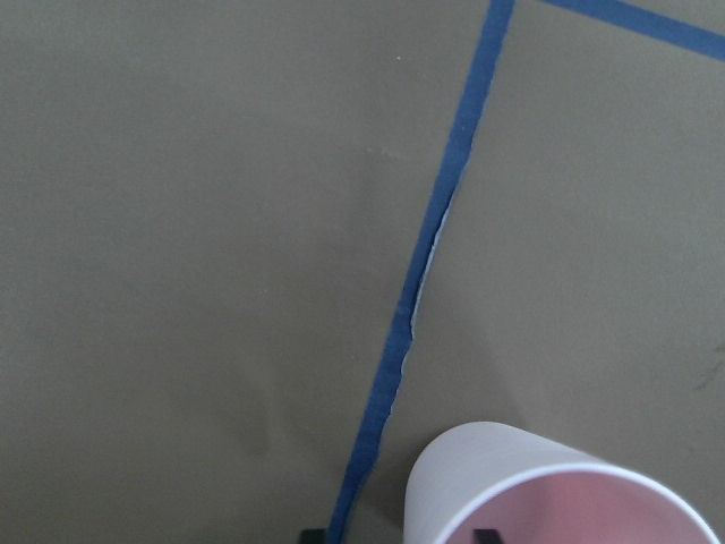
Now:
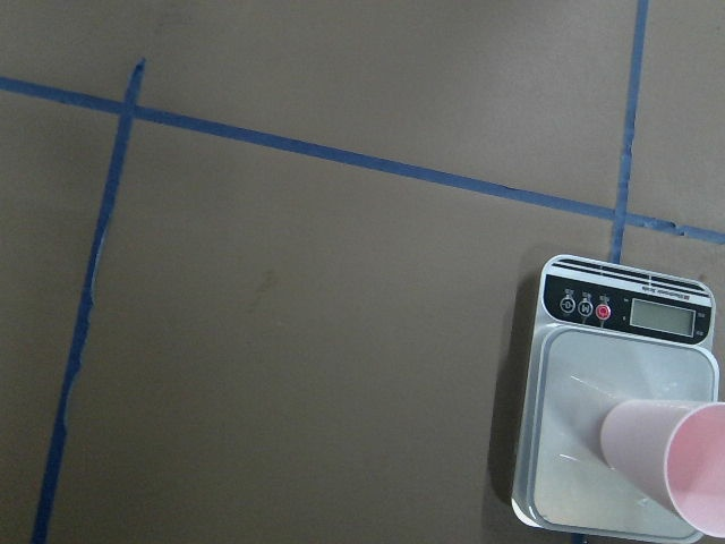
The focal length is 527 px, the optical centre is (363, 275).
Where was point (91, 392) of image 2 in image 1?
[392, 510]
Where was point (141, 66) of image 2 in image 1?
out of view
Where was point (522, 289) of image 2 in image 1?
out of view
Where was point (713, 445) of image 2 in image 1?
out of view
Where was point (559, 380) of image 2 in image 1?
out of view
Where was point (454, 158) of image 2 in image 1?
out of view
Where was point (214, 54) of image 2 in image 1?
out of view
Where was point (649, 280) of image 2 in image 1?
out of view
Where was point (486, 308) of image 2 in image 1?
out of view
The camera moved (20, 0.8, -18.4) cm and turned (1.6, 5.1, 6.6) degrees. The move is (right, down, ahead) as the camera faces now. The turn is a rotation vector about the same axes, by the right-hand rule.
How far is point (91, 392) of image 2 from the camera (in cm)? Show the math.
In image 1: (392, 510)
Lens distortion: small
Without the rotation = (392, 510) rotated by (-1.6, -5.1, -6.6) degrees = (373, 525)
Parallax in x = 373 - 91 = 282 px
Pixels from centre = 373 - 363 = 10 px
Depth = (focal length · move right - pixels from centre · move ahead) / parallax = (527 · 20 - 10 · (-18.4)) / 282 = (10540 - (-184)) / 282 = 10724 / 282 = 38.0 cm
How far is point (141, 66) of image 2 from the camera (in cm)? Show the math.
In image 1: out of view, so can't triangulate
Estimated depth ≈ 39.9 cm
